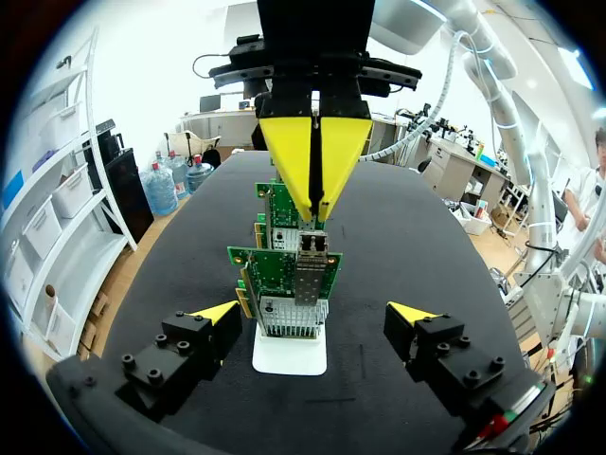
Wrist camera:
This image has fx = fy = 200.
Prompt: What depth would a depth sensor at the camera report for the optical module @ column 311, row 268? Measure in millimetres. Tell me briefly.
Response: Depth: 99 millimeters.

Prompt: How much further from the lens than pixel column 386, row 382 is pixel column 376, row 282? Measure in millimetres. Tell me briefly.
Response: Around 113 millimeters, I think.

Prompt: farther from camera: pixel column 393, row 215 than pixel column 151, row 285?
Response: yes

